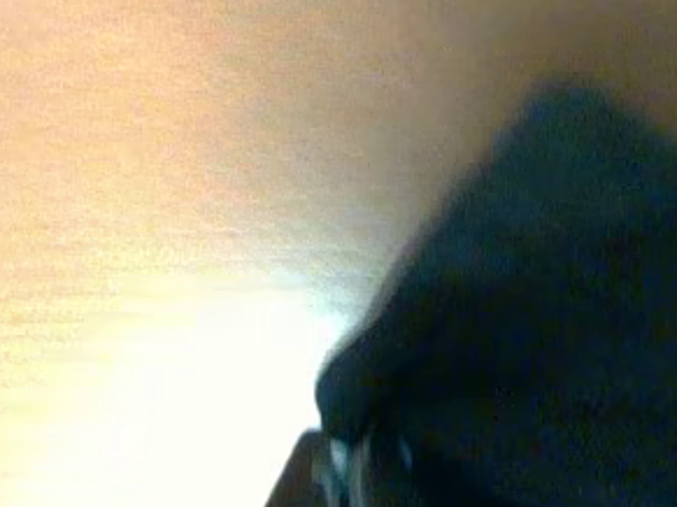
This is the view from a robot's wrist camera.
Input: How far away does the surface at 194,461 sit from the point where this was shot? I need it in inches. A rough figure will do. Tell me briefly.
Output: Close to 5 inches.
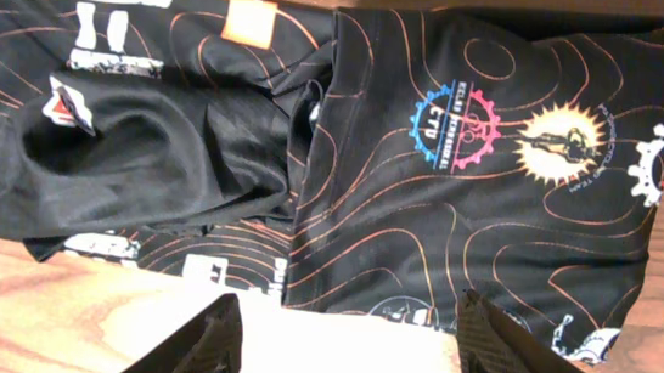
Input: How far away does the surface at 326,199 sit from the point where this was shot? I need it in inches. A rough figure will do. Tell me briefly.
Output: Close to 8 inches.
